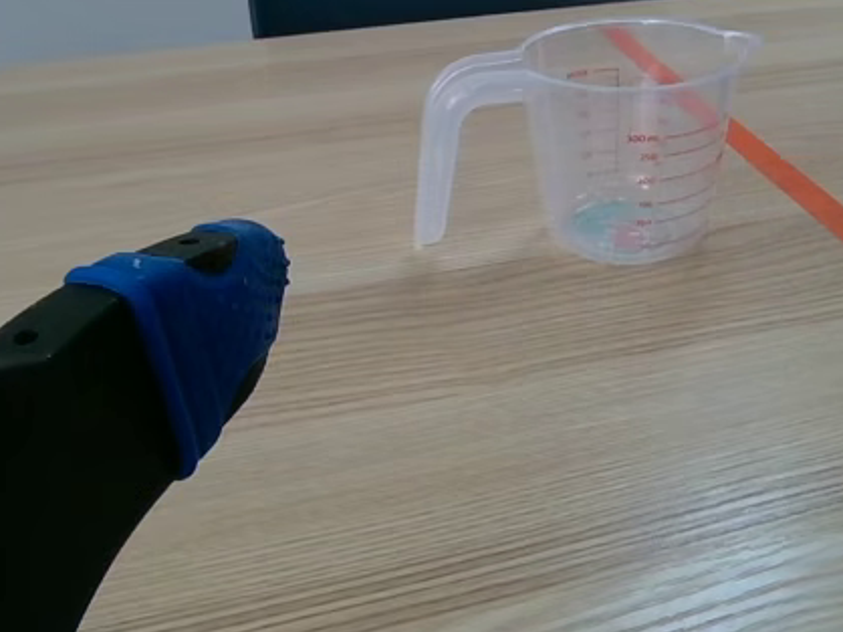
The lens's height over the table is 19.0 centimeters.
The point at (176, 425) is 12.5 centimeters above the table.
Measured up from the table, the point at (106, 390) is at 13.7 centimeters.
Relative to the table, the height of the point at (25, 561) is 13.1 centimeters.
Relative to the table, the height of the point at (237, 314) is 13.1 centimeters.
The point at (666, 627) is 0.0 centimeters above the table.
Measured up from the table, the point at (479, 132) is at 0.0 centimeters.
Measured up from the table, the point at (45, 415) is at 14.1 centimeters.
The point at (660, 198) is 3.7 centimeters above the table.
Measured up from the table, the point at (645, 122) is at 7.3 centimeters.
